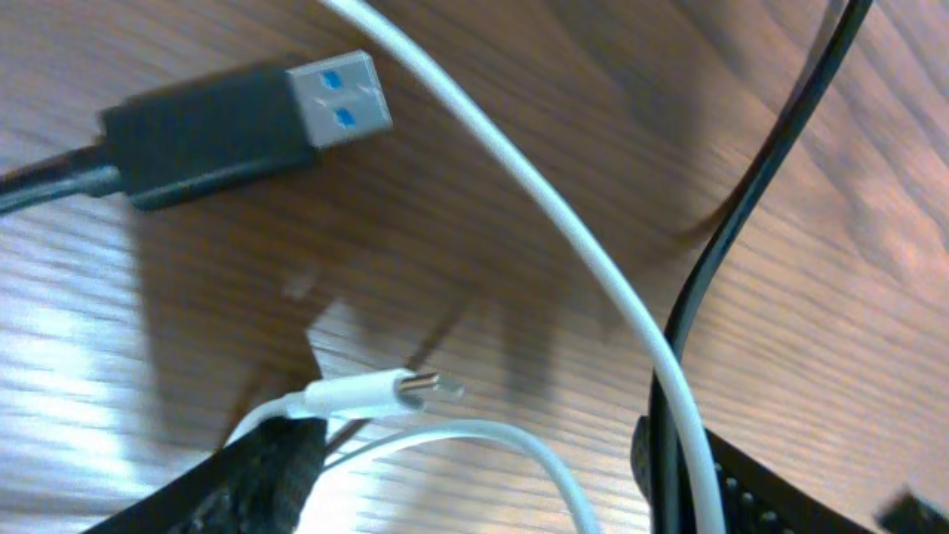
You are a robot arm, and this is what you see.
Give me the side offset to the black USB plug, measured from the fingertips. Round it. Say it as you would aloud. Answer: Four centimetres to the left.
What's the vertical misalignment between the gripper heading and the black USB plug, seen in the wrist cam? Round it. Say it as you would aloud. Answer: Six centimetres up.
